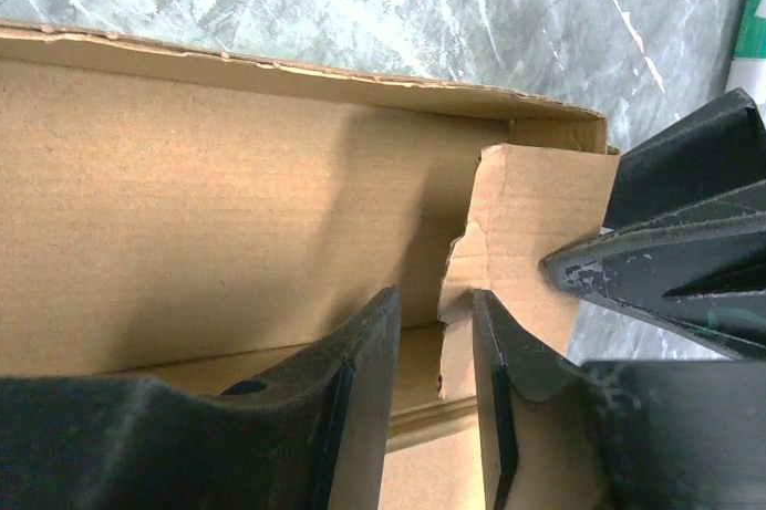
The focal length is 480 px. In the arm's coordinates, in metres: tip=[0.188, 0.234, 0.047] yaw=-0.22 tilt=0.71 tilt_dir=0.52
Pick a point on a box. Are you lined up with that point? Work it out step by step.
Box: at (219, 189)
Where the gripper would land if lowered straight down: (434, 300)
Offset right in the picture ≈ -0.051 m
Offset up in the picture ≈ 0.034 m
Picture right, in the arm's axes = (cos(yaw), sin(yaw)) = (cos(-0.22), sin(-0.22)) = (0.976, -0.218)
Picture up, in the arm's axes = (-sin(yaw), cos(yaw)) = (0.218, 0.976)
Move = offset right * picture right + offset up * picture up = -0.051 * (0.976, -0.218) + 0.034 * (0.218, 0.976) = (-0.042, 0.044) m
New position = tip + move = (0.188, 0.234) + (-0.042, 0.044) = (0.146, 0.278) m
Length of the move = sqrt((-0.042)^2 + 0.044^2) = 0.061 m
Lined up (within 0.02 m)? 0.061 >= 0.02, so no
